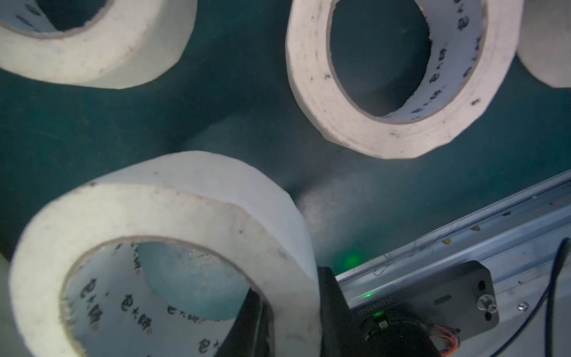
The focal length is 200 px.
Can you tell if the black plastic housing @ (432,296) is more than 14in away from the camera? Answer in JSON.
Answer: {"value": false}
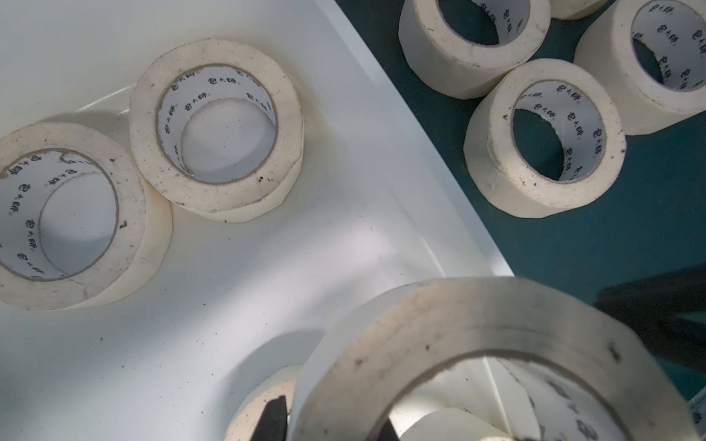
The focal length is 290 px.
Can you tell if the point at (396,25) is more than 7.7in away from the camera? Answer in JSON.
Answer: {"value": true}
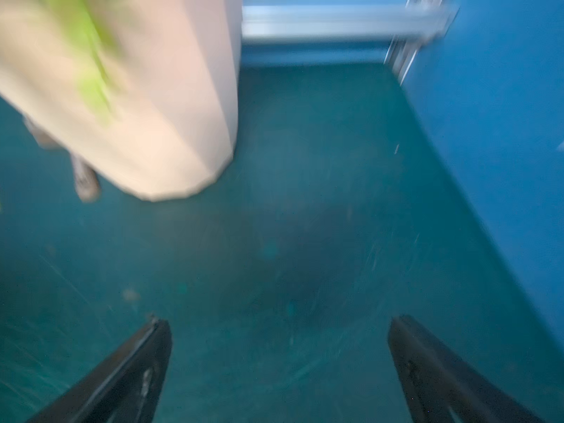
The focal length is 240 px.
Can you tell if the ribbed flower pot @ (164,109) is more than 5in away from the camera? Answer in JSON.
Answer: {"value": true}
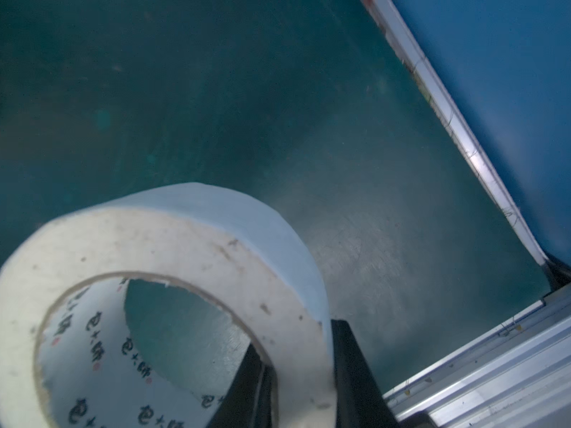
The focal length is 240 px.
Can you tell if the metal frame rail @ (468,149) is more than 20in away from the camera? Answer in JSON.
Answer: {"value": false}
